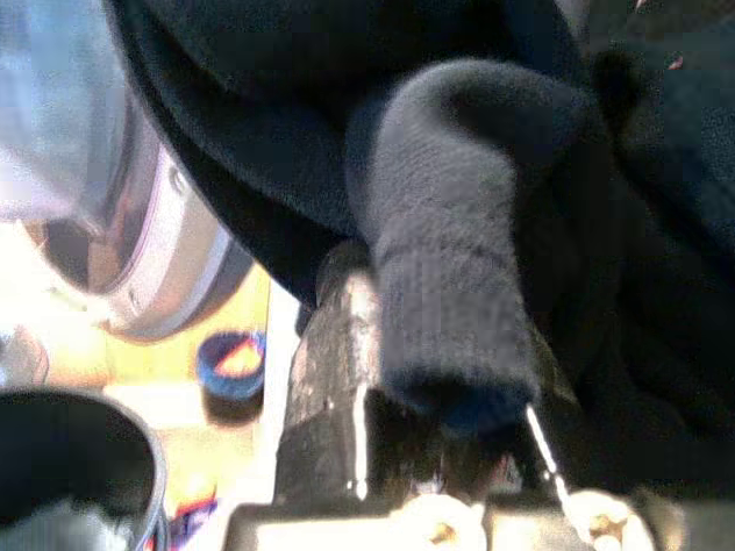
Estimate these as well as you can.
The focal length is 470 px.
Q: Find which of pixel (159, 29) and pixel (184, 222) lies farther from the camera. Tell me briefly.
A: Comparing pixel (184, 222) and pixel (159, 29), the more distant object is pixel (184, 222).
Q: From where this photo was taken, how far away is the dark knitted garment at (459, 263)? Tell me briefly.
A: Relative to the camera, the dark knitted garment at (459, 263) sits at a depth of 5cm.
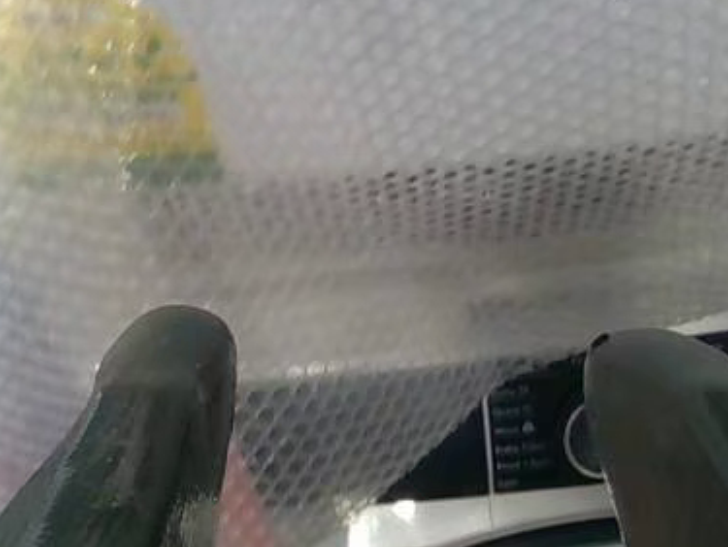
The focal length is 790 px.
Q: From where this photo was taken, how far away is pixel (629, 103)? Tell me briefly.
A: Relative to the camera, pixel (629, 103) sits at a depth of 27cm.
